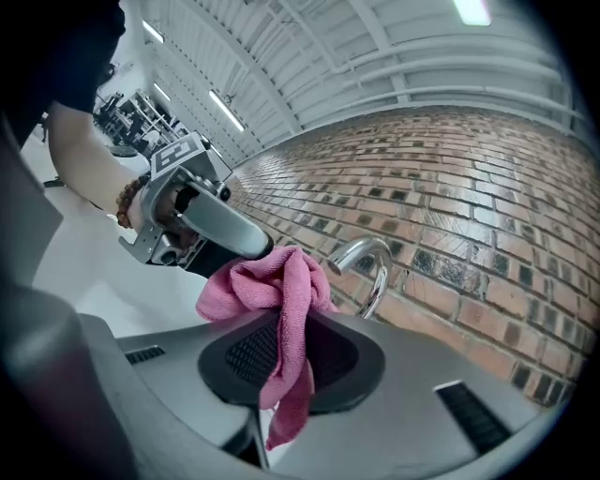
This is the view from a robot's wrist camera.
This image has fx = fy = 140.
In the real scene, the faucet @ 382,269 and the spot at pixel 272,111 are separated by 126.4 in, point to point.
Measured from the camera, the farther of the spot at pixel 256,148 and the faucet @ 382,269 is the spot at pixel 256,148.
The distance from the camera to the cloth @ 294,314 comes out to 3.6 in.
